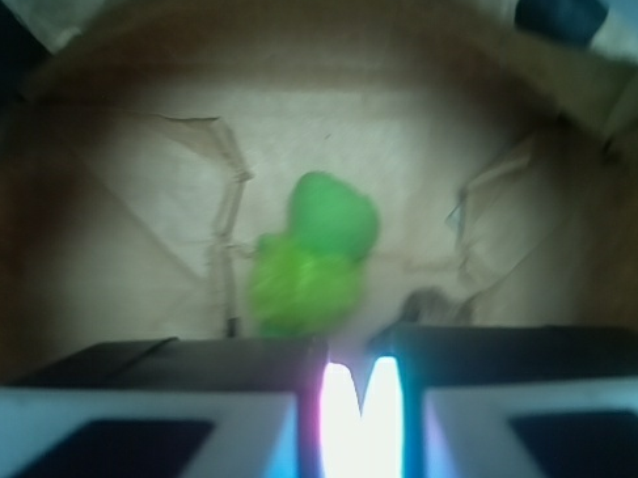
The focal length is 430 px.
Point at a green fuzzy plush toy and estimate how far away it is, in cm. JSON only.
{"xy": [307, 276], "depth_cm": 16.1}
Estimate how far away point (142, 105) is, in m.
0.182
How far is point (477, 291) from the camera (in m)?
0.194
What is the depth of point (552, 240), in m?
0.194
